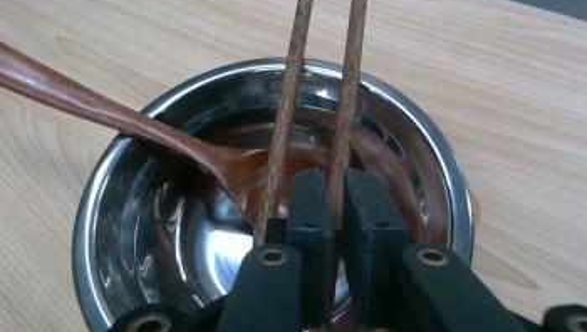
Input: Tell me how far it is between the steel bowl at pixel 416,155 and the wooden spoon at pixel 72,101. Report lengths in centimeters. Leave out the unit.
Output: 13.2
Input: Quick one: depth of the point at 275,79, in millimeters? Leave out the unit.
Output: 162
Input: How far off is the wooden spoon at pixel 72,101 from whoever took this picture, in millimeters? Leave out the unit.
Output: 139
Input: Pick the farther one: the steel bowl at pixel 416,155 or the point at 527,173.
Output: point at 527,173
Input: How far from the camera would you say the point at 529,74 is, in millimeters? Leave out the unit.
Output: 213
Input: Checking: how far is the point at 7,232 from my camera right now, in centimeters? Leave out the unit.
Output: 18.4
